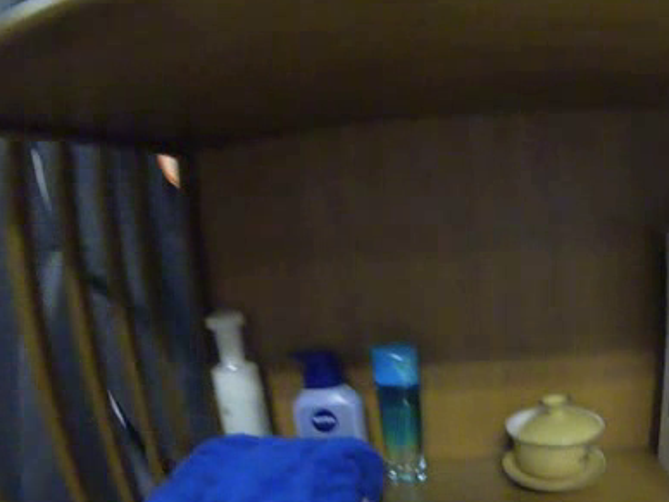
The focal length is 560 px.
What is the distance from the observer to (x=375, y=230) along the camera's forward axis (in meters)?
0.521

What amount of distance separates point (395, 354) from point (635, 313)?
22.7 centimetres

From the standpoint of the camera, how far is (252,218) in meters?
0.550

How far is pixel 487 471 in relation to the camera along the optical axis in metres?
0.469

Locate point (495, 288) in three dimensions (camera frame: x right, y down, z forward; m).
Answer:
(0.145, 0.036, 0.496)

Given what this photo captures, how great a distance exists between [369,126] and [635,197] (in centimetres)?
25.0

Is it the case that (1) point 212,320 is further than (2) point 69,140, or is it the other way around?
(1) point 212,320

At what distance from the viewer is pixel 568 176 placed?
1.551 ft

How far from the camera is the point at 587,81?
0.385m

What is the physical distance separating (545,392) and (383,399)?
0.511 ft

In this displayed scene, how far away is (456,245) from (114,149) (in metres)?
0.312

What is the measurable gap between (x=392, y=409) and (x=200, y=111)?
0.337 meters

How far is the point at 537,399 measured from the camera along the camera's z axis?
49.2cm

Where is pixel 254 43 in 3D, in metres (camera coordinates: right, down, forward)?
(-0.047, -0.135, 0.298)

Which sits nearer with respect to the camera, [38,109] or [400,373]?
[38,109]

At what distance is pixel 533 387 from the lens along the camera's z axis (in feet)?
1.617

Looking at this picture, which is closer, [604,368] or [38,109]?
[38,109]

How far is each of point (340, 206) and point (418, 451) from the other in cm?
27.1

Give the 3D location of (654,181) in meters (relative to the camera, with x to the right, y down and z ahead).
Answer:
(0.281, -0.086, 0.451)

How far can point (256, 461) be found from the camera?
0.434m

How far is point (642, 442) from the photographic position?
1.519 feet
